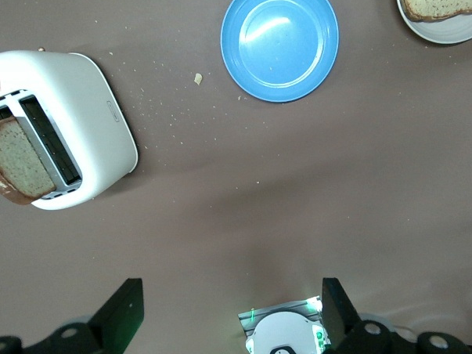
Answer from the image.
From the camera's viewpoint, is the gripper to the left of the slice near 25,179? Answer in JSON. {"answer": false}
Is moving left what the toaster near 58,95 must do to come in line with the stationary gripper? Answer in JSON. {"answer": false}
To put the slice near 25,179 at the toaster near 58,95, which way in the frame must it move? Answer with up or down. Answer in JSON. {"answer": "up"}
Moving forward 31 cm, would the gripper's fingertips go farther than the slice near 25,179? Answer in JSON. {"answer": true}
